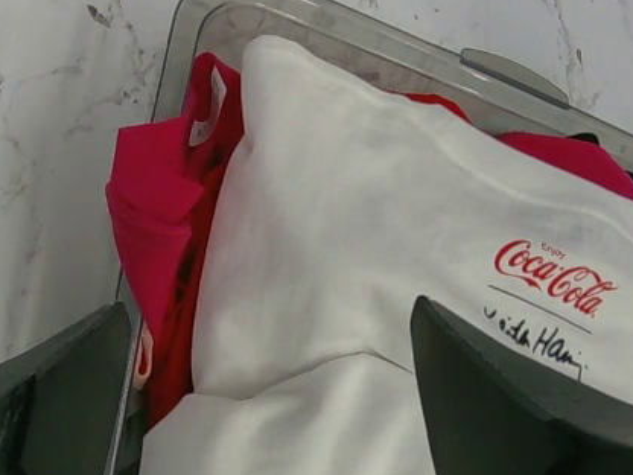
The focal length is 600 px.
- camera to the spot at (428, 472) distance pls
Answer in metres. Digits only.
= 0.247
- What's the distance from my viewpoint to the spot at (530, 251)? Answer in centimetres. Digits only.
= 27.4
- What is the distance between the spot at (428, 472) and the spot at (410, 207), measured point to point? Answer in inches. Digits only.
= 4.4
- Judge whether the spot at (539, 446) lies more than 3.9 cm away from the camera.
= yep
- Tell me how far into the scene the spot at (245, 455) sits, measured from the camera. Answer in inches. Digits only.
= 9.1
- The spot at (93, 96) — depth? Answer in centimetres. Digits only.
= 32.5
